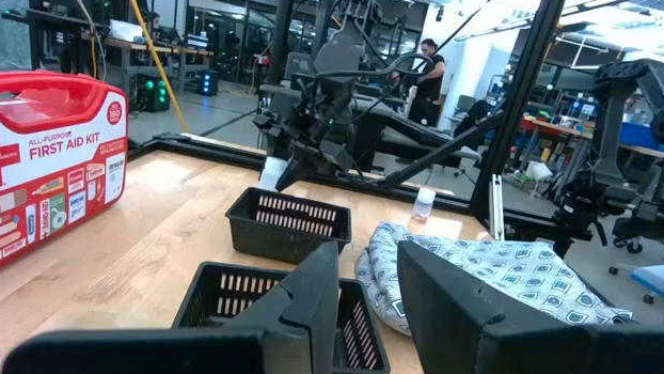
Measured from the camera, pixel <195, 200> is 56.7 cm away.
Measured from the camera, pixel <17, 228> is 33.1 cm away.
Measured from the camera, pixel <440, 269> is 8.1 cm away.
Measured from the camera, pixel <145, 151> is 71.7 cm away.
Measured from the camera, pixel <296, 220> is 52.7 cm away.
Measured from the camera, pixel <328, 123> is 52.3 cm away.
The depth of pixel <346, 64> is 49.3 cm.
